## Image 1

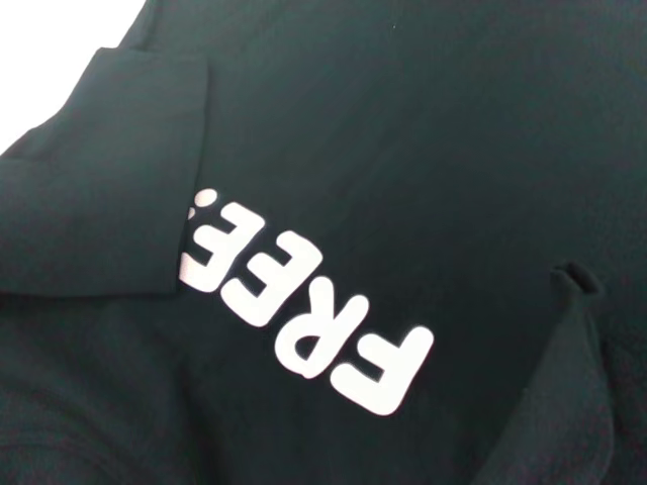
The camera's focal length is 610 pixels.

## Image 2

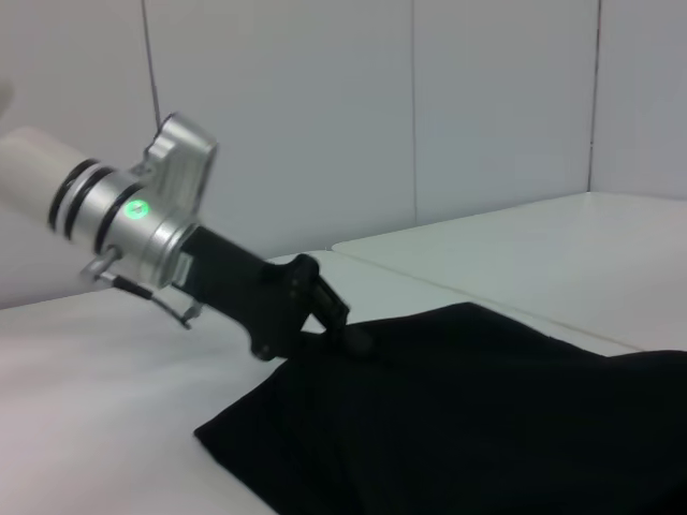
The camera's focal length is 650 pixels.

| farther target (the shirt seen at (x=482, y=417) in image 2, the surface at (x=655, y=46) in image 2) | the surface at (x=655, y=46) in image 2 |
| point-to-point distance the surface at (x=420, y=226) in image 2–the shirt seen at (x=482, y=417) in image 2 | 24.9 in |
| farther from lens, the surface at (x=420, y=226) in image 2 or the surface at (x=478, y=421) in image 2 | the surface at (x=420, y=226) in image 2 |
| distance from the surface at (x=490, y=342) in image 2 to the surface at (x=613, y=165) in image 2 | 30.4 in |
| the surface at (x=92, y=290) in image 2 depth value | 30.9 in |
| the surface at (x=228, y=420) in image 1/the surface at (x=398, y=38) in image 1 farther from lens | the surface at (x=398, y=38) in image 1 |
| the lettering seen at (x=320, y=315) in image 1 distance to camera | 12.1 in |
